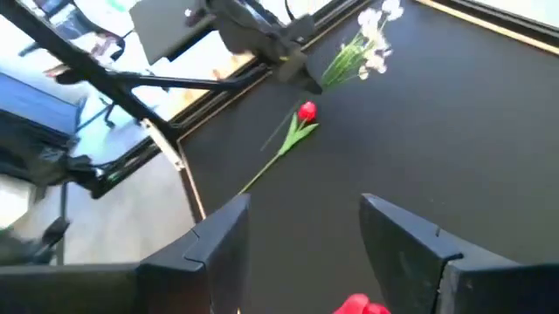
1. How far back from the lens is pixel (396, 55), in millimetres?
638 millimetres
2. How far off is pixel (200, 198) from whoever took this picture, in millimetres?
654 millimetres
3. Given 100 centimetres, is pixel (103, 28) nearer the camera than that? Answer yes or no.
no
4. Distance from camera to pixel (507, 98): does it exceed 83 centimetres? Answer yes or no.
no
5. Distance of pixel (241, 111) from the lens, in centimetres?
75.4 centimetres
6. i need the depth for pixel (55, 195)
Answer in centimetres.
269.4 centimetres
